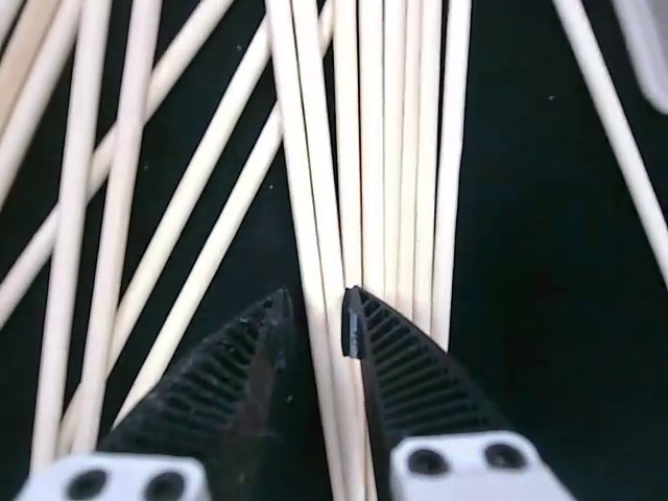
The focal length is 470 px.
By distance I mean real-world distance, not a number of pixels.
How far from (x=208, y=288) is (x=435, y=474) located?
8.1 cm

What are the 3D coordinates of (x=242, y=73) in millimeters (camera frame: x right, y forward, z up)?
(-22, 123, 44)

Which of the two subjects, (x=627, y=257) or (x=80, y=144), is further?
(x=627, y=257)

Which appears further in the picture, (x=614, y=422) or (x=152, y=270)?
(x=614, y=422)

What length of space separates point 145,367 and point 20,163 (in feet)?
0.205

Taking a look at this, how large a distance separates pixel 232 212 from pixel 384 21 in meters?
0.065

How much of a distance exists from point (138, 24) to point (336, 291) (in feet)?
0.280

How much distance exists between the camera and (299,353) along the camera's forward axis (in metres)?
0.141

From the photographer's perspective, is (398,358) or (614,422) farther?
(614,422)

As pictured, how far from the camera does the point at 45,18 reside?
113mm

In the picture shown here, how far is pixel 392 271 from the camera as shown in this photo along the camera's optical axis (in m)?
0.139

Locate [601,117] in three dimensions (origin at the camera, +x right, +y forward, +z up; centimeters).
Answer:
(8.1, 14.0, 3.7)

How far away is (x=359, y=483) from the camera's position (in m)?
0.148

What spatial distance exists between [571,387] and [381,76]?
0.118 m

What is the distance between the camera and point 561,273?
149 millimetres

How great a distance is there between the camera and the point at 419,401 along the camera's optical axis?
0.302 ft

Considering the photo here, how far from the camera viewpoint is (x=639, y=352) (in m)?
0.159

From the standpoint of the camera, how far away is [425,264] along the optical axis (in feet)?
0.459

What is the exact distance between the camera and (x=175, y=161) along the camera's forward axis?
0.414 ft

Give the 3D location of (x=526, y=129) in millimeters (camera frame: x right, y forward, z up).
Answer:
(58, 139, 33)

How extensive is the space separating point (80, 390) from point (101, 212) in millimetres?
50
